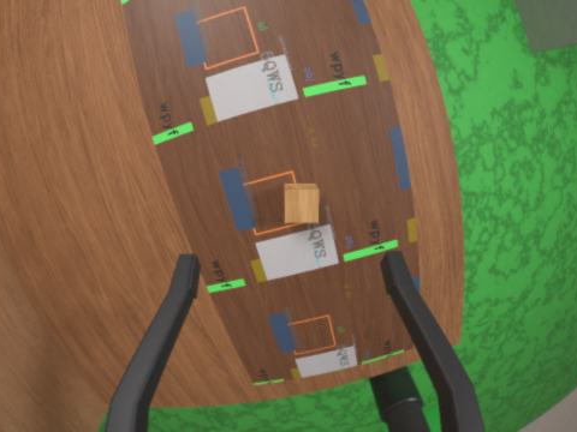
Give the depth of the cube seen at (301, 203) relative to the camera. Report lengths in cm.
28 centimeters
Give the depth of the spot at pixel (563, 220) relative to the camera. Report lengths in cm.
129 centimeters
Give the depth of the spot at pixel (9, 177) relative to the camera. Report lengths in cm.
29 centimeters
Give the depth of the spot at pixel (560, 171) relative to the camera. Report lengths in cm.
119 centimeters
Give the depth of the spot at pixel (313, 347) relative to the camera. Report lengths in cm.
38 centimeters
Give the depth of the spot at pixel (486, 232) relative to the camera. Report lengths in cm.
129 centimeters
